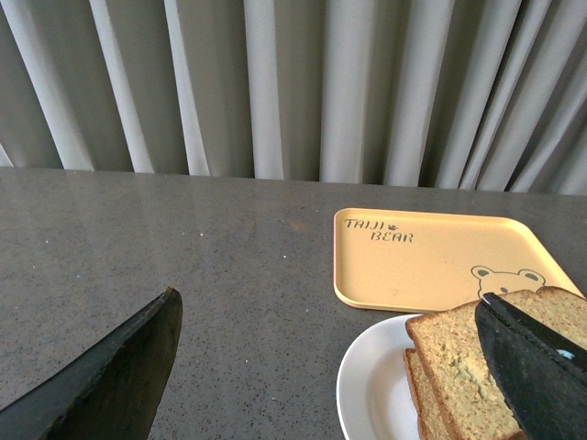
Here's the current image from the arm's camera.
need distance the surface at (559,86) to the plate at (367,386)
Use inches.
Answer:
23.3
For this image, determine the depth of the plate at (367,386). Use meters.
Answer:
0.336
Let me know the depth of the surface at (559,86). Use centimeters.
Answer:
60.0
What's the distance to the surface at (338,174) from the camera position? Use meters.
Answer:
0.710
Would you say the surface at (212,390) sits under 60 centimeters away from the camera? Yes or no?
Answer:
Yes.
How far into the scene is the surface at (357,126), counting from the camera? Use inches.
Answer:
25.6
